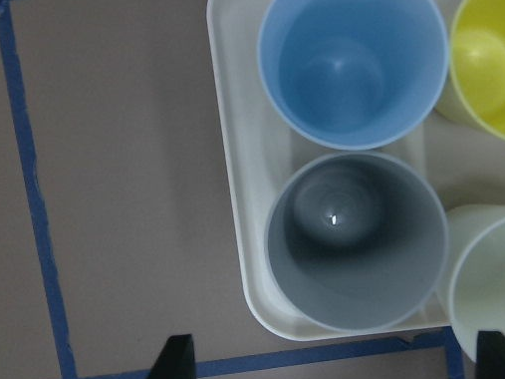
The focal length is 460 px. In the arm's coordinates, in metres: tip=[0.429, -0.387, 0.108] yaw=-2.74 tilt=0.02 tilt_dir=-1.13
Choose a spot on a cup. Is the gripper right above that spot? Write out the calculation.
Cup: at (358, 241)
Spot straight below the gripper: (324, 296)
Error right in the image ≈ 0.022 m
Error up in the image ≈ 0.013 m
Image right, in the arm's axes = (cos(yaw), sin(yaw)) = (cos(-2.74), sin(-2.74)) = (-0.920, -0.391)
Image up, in the arm's axes = (-sin(yaw), cos(yaw)) = (0.391, -0.920)
Move = error right × image right + error up × image up = 0.022 × (-0.920, -0.391) + 0.013 × (0.391, -0.920) = (-0.015, -0.021) m
New position = tip + move = (0.429, -0.387) + (-0.015, -0.021) = (0.414, -0.408) m
Length of the move = √((-0.015)² + (-0.021)²) = 0.026 m
Lined up (within 0.02 m)? 0.026 ≥ 0.02, so no
